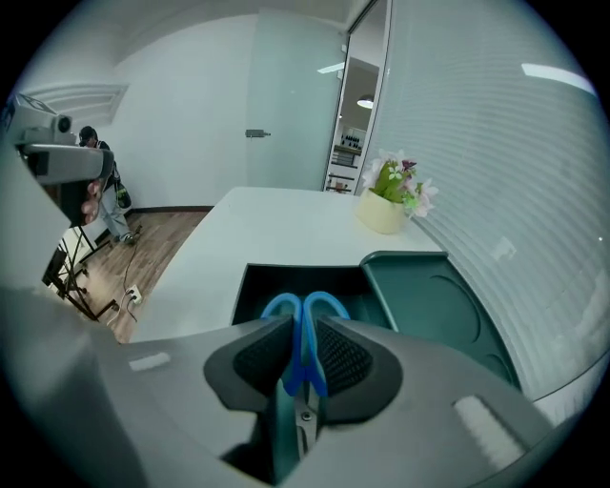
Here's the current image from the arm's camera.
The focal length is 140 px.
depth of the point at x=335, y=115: 4.3 ft
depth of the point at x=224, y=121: 3.6 ft
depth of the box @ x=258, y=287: 0.5 ft
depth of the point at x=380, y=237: 1.1 ft
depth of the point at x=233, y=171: 4.7 ft
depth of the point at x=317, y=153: 5.2 ft
